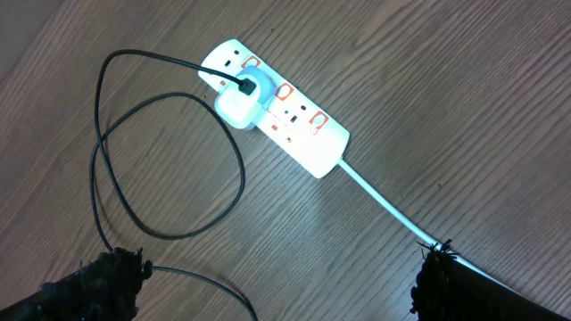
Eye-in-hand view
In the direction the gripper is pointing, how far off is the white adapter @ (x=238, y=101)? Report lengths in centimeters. I'd say 24.4 centimeters.
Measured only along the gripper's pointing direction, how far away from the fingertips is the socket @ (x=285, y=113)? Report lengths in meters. 0.262 meters along the approach axis.
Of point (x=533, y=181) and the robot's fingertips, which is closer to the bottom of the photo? The robot's fingertips are nearer the bottom of the photo than point (x=533, y=181).
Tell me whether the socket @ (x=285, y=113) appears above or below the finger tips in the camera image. In the camera image, the socket @ (x=285, y=113) is above the finger tips.
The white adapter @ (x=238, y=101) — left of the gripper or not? Yes
